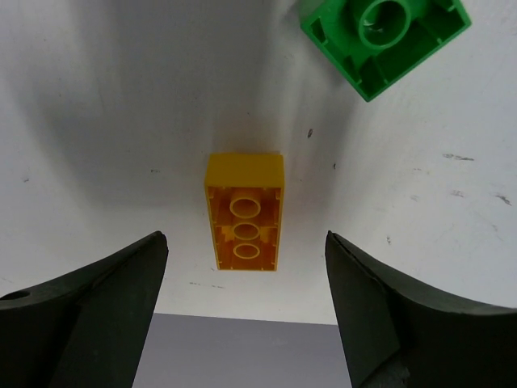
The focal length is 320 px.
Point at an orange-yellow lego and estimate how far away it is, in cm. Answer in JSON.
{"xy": [243, 183], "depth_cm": 12.6}
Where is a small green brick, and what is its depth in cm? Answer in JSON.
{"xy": [374, 40], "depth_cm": 8.6}
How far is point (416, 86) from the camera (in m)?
0.117
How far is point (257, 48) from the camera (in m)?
0.108
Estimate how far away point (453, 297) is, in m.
0.074
